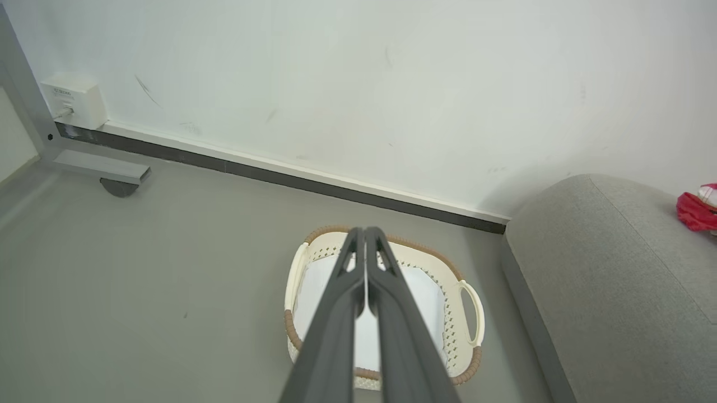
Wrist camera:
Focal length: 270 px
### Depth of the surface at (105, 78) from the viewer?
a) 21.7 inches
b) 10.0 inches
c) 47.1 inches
a

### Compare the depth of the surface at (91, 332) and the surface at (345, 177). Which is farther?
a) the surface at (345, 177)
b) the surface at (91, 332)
a

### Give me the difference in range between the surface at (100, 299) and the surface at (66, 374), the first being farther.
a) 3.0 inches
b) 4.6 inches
a

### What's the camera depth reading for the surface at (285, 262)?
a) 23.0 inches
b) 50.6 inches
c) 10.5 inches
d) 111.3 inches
a

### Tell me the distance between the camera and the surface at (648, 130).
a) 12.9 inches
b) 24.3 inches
b

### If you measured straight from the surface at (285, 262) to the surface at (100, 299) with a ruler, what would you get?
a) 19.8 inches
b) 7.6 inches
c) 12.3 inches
c

